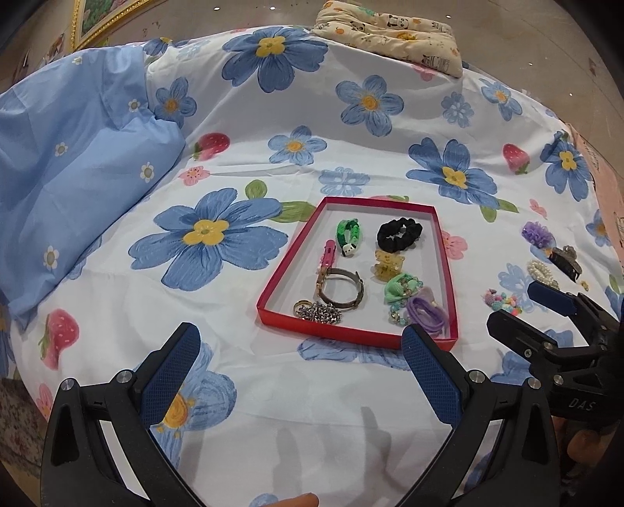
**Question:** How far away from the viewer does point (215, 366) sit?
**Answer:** 0.168 m.

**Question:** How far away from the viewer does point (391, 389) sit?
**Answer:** 0.150 m.

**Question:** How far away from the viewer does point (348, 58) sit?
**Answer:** 0.445 m.

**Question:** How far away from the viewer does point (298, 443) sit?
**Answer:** 0.123 m.

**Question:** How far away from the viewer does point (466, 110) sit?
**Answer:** 0.474 m.

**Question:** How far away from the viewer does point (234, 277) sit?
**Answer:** 0.307 m.

